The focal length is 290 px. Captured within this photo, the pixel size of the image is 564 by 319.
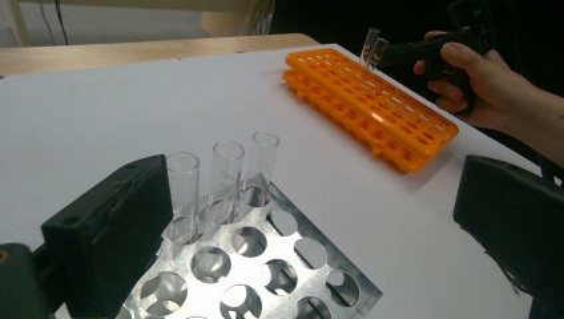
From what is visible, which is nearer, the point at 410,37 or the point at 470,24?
the point at 470,24

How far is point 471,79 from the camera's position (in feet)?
1.17

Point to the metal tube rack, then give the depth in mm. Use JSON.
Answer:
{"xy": [266, 265], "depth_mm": 144}

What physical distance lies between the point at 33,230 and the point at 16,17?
1.51 meters

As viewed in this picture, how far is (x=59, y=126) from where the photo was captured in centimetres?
26.9

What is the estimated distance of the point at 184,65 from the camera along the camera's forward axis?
0.42 metres

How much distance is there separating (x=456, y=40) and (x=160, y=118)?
36.2 cm

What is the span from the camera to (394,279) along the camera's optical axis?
0.25 m

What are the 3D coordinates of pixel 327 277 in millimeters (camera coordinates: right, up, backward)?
(24, -63, -153)

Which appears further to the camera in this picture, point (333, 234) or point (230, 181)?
point (333, 234)

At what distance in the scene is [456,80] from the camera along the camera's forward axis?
377 mm

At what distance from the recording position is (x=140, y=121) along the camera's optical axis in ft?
1.00

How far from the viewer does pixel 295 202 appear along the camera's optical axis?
28.2cm

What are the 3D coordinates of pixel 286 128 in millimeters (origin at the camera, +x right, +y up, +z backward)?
(6, 40, -369)

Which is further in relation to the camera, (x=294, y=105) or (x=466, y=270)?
(x=294, y=105)

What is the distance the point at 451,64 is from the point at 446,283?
26.8cm

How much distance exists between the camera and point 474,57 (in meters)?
0.34

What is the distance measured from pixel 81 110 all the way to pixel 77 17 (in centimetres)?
202.0
